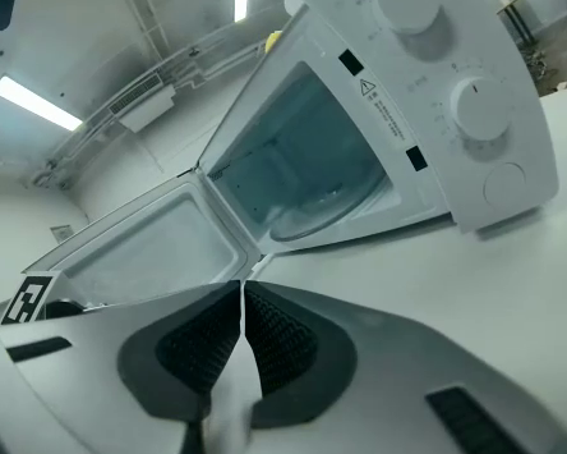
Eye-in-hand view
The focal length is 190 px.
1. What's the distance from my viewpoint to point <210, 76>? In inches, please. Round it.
~93 in
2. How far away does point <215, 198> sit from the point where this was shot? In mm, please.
~360 mm
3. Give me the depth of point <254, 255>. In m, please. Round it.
~0.39 m
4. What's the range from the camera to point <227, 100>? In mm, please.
~2707 mm
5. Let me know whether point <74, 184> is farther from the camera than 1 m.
yep
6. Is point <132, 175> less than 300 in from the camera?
yep
